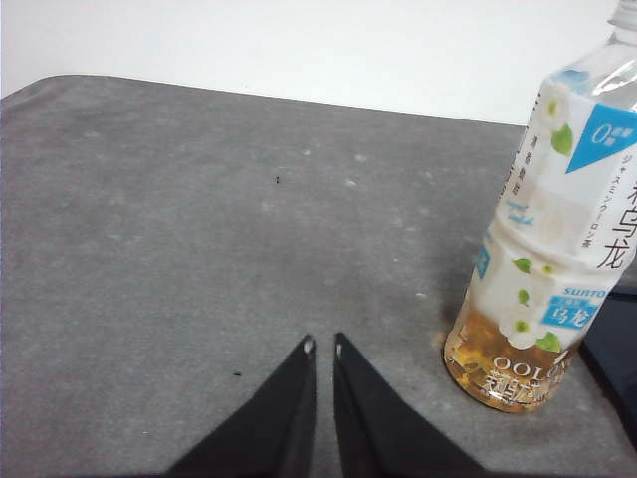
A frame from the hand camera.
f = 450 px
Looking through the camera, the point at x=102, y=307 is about 29 cm away.
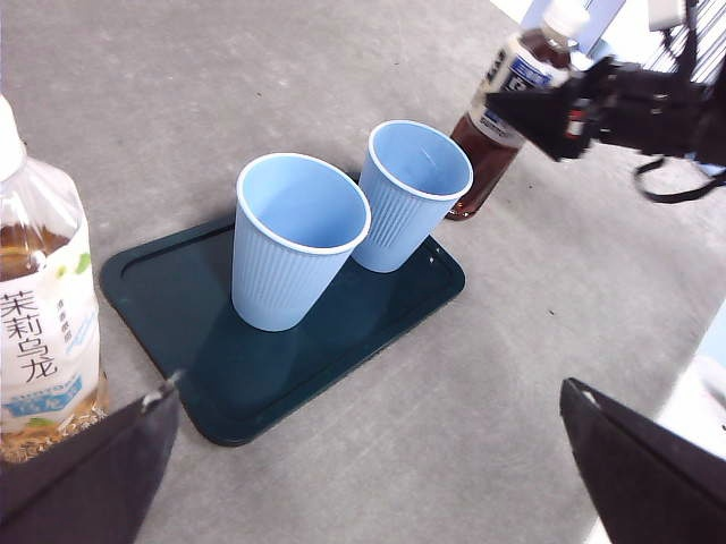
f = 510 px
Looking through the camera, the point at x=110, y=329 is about 34 cm away.
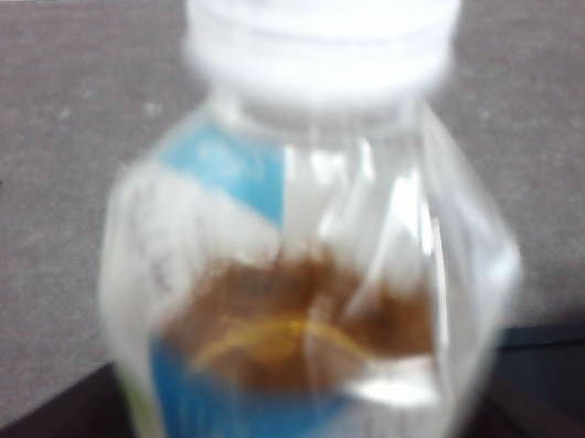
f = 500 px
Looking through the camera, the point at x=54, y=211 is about 32 cm away.
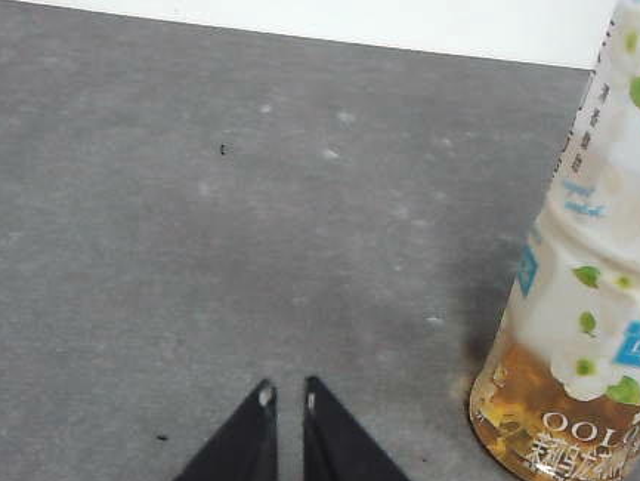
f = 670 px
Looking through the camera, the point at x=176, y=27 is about 68 cm away.
